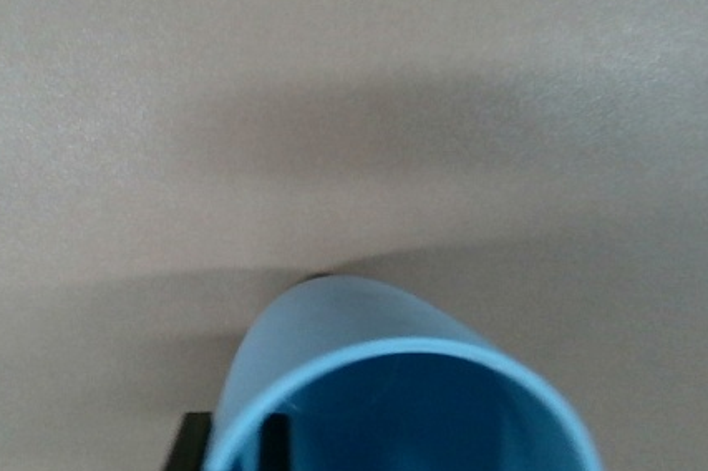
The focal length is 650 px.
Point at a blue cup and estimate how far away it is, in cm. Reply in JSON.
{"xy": [405, 408], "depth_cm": 19.6}
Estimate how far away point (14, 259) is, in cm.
20.4
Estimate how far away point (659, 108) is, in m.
0.20
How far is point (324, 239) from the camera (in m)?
0.21
